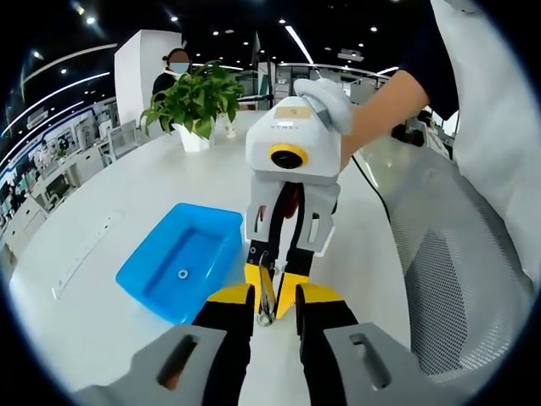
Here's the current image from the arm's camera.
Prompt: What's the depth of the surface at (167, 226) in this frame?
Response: 9.6 in, roughly.

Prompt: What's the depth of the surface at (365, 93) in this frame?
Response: 172.9 in, roughly.

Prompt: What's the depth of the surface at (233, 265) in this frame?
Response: 9.3 in, roughly.

